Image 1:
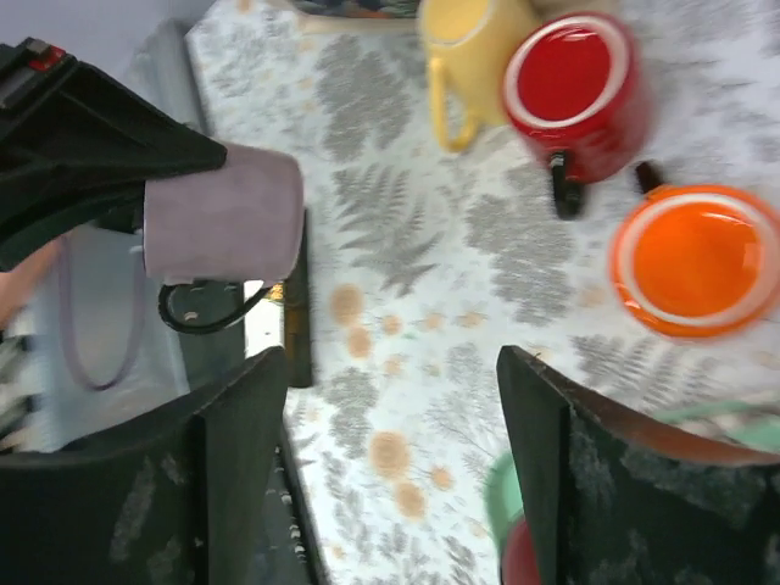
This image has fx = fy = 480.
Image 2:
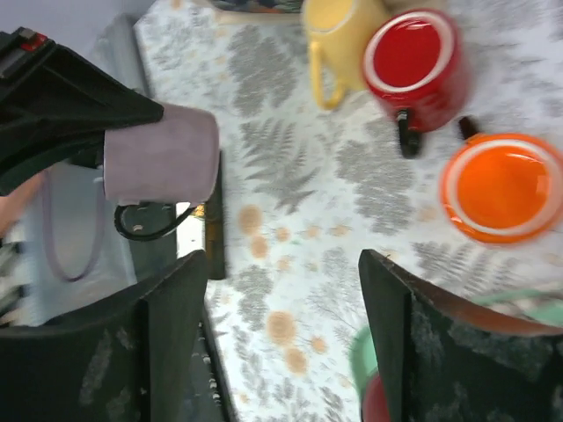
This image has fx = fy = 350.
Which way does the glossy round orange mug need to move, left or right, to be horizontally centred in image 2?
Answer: left
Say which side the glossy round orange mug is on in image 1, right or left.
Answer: right
